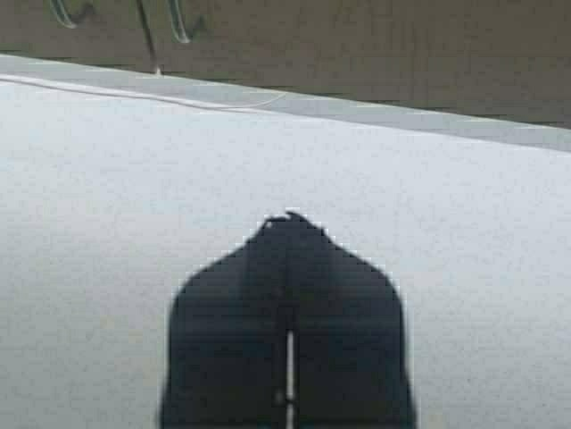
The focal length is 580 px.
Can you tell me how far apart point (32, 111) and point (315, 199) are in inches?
15.93

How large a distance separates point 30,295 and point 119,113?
0.894ft

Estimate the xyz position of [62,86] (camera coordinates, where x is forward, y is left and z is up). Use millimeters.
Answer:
(788, 343, 158)

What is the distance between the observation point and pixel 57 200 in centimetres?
66.2

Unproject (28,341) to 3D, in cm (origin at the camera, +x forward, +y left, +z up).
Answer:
(55.3, 27.3, -13.7)

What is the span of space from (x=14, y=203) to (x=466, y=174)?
1.734 ft

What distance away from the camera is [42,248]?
0.622 meters

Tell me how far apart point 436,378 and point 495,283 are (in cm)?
12.5

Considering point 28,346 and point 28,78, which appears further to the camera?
point 28,78

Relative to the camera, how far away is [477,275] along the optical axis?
59.5cm

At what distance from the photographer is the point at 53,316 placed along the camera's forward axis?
1.870ft

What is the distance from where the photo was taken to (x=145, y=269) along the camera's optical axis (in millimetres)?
603

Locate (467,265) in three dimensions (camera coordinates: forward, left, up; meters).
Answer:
(0.603, -0.166, -0.069)

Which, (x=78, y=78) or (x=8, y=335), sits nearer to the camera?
(x=8, y=335)

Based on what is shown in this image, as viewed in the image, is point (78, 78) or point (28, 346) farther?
point (78, 78)

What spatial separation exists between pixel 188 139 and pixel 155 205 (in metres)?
0.106

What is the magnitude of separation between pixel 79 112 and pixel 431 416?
0.571 m

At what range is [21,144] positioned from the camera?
720 mm

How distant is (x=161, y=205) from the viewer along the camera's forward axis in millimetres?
656

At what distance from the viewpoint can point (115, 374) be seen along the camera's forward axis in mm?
531

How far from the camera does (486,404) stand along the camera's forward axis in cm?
51.1
